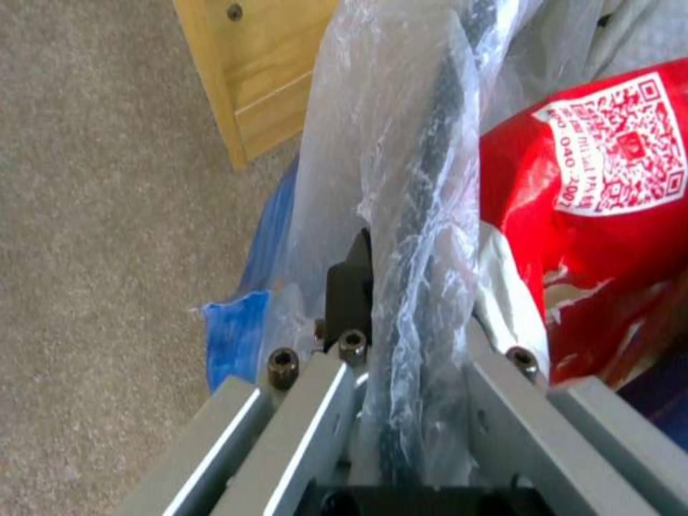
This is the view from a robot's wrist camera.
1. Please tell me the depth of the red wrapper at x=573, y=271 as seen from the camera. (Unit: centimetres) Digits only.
12.4
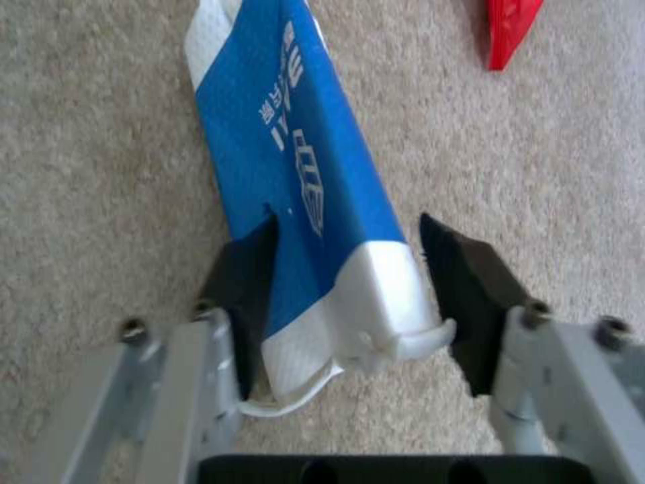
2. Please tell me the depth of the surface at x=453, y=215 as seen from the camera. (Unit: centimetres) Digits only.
21.1
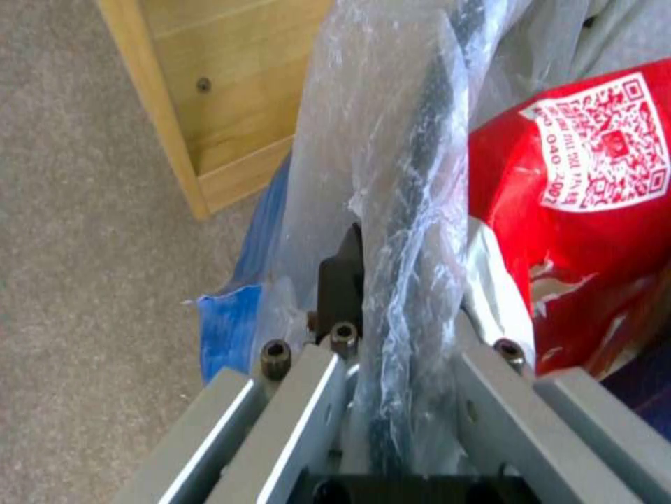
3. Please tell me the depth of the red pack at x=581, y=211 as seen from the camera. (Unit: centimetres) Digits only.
11.2
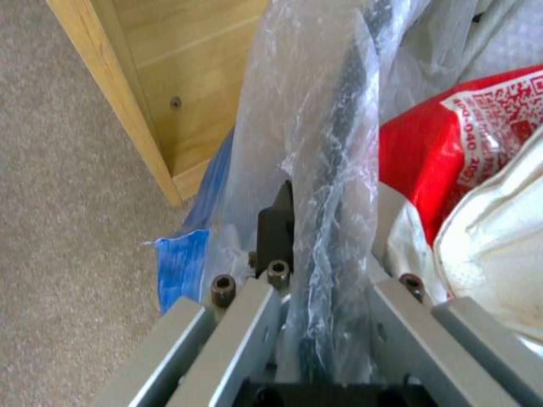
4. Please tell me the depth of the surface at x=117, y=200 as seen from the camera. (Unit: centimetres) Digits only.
39.5
